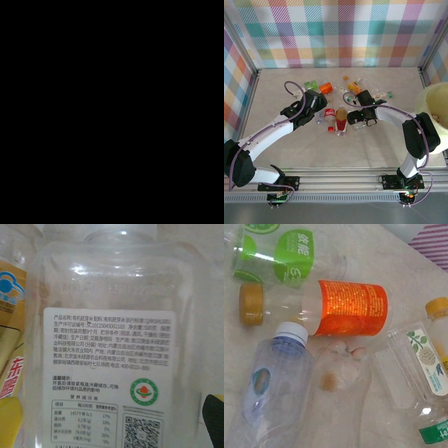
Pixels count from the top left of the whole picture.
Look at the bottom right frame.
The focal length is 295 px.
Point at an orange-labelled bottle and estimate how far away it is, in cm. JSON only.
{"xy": [348, 308], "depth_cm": 29.3}
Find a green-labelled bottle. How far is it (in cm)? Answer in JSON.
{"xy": [273, 252], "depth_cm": 28.3}
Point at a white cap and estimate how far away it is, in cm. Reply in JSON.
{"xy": [291, 332], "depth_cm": 27.6}
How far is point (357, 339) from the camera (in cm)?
35.7
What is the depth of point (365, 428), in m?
0.327
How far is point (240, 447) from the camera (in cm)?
22.7
